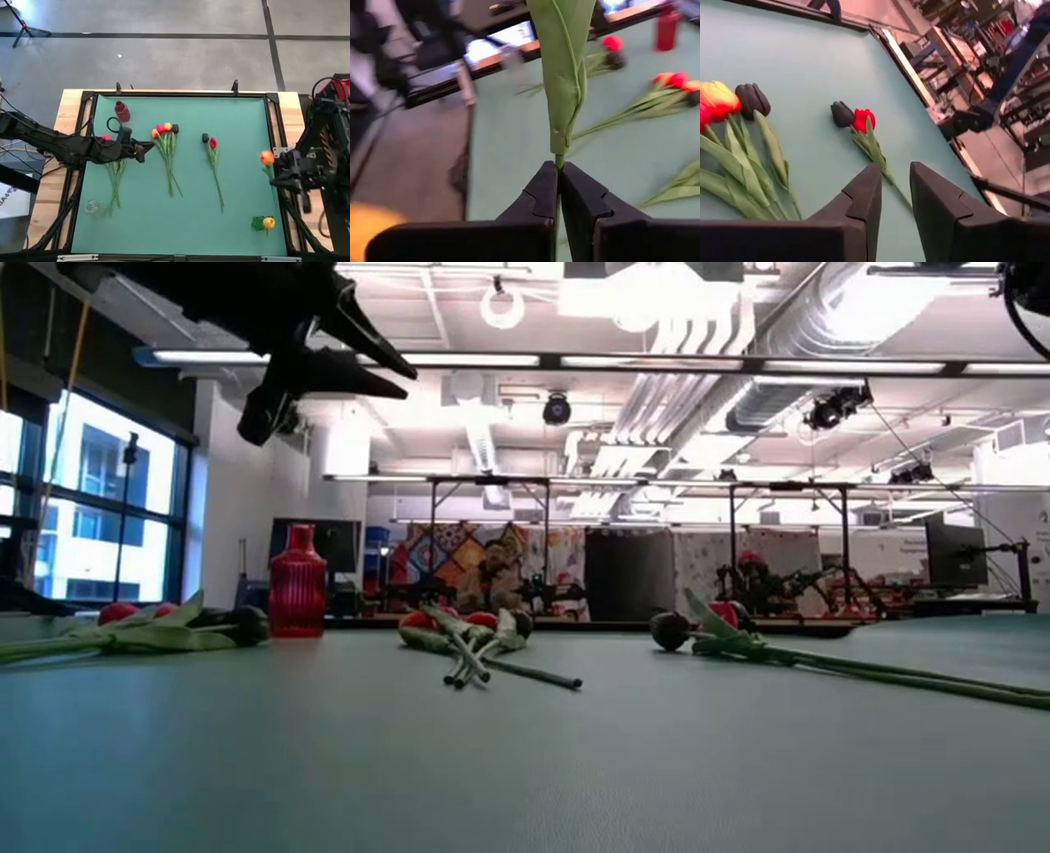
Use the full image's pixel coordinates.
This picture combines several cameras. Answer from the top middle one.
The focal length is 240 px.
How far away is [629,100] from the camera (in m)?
0.57

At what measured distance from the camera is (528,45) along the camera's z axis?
94.8 centimetres

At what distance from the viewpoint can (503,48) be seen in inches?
27.22

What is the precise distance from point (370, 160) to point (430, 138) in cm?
62.2

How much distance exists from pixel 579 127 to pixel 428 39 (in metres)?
2.28

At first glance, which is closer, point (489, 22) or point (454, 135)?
point (489, 22)

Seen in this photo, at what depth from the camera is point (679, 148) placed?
44.0cm

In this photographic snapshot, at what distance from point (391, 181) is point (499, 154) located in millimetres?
1809

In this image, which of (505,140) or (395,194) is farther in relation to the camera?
(395,194)

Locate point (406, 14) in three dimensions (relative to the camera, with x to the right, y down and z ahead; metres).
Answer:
(-1.029, -1.021, 2.116)

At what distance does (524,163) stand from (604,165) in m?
0.18

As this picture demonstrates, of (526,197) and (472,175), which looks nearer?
(526,197)

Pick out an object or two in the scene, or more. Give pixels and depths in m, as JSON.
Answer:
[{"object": "folded leaf", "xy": [562, 65], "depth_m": 0.094}]

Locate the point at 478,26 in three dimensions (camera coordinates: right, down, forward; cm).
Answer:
(-21.4, -48.1, 109.8)

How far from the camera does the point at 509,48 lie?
68.6 cm

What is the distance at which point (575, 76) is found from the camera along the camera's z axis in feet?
0.31

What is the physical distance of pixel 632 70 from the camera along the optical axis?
639 mm

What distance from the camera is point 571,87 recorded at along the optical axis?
9.6 cm
